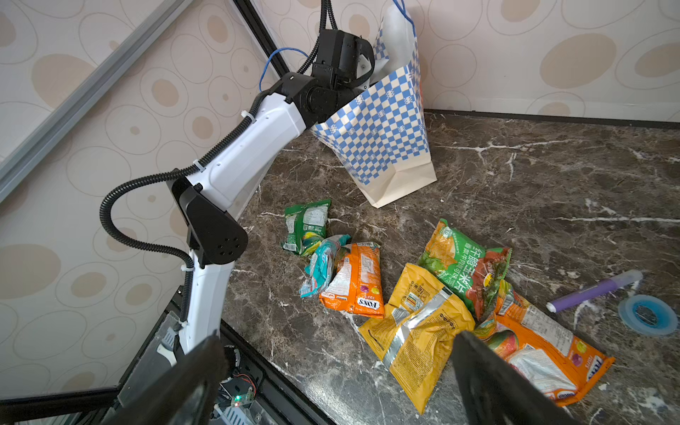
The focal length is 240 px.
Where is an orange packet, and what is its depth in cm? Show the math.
Pixel: (352, 293)
Endpoints: (329, 284), (380, 279)
Span in pixels = sqrt((380 - 329)^2 + (284 - 279)^2) = 51 px
Actual span: about 10.4 cm
Depth = focal length * actual span / span in pixels = 240 * 10.4 / 51 = 48.9 cm
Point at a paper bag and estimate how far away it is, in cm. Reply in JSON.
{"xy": [374, 133], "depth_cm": 41.2}
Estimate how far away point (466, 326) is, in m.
0.386
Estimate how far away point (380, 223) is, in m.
0.572
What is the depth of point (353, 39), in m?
0.371
